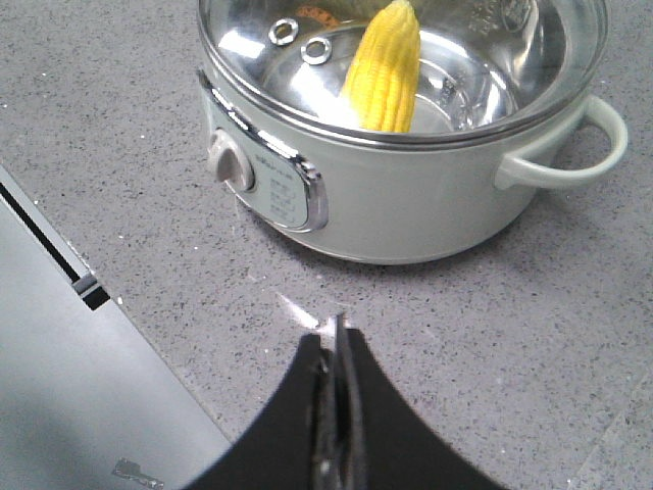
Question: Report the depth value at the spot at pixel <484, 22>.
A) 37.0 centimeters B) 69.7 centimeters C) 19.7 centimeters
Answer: A

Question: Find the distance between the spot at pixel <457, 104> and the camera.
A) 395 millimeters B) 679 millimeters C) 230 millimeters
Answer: A

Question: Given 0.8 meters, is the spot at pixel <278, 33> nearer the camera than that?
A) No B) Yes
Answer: B

